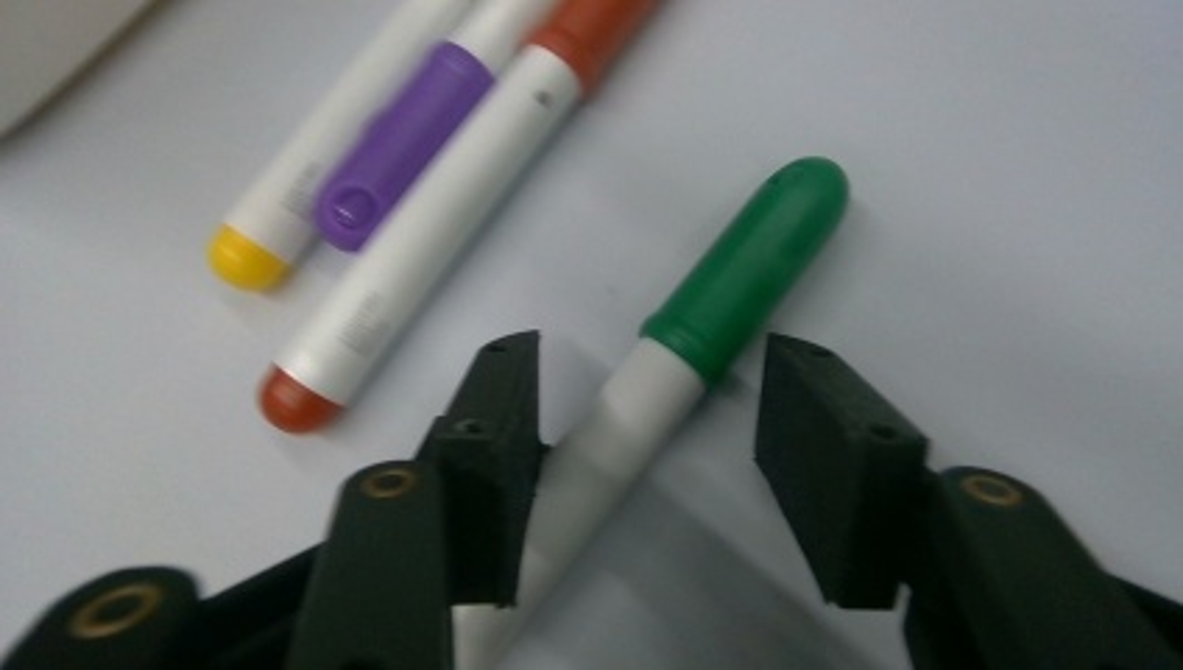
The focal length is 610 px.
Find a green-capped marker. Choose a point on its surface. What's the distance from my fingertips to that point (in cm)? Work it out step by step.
Where the fingertips would meet: pixel (639, 370), depth ≈ 11.2 cm
Green-capped marker: pixel (698, 336), depth ≈ 10.6 cm
Ahead = object depth - fingertip depth = 10.6 - 11.2 = -0.6 cm
Right of the fingertips ≈ 1.0 cm
Down from the fingertips ≈ -0.6 cm
Total distance = sqrt(ahead^2 + right^2 + down^2) = sqrt((-0.6)^2 + 1.0^2 + (-0.6)^2) = 1.3 cm
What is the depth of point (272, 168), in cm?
12.4
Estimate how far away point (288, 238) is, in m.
0.123
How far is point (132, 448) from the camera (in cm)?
12.5
